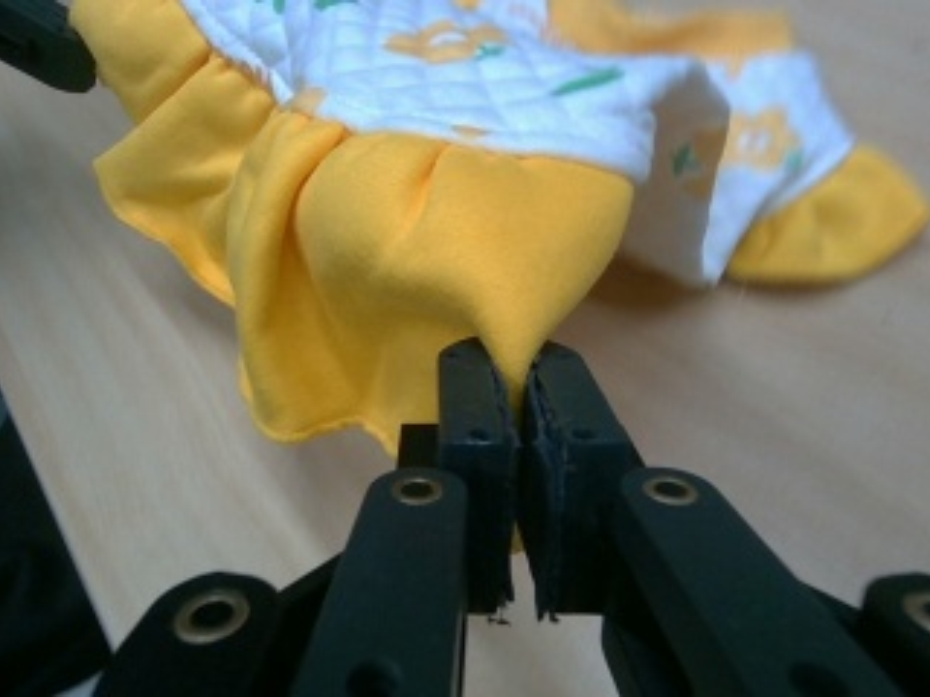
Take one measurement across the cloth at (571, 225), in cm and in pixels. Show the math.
True size ≈ 25.0 cm
Edges: (132, 225), (919, 225)
Apparent size = 919 − 132 = 787 px
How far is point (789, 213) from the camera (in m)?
0.20
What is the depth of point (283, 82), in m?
0.17
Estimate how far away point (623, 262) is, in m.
0.21
